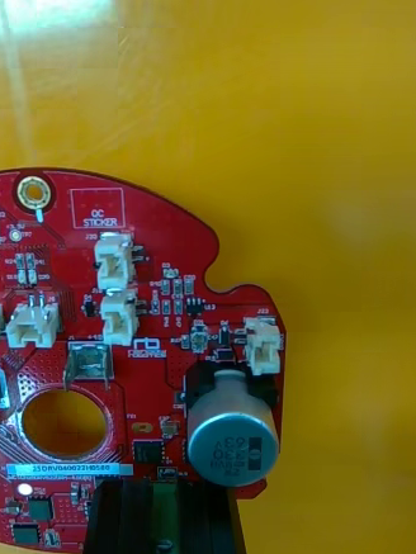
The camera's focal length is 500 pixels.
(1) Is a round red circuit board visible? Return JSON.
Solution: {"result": true}
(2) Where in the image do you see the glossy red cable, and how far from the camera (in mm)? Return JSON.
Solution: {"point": null, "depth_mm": null}
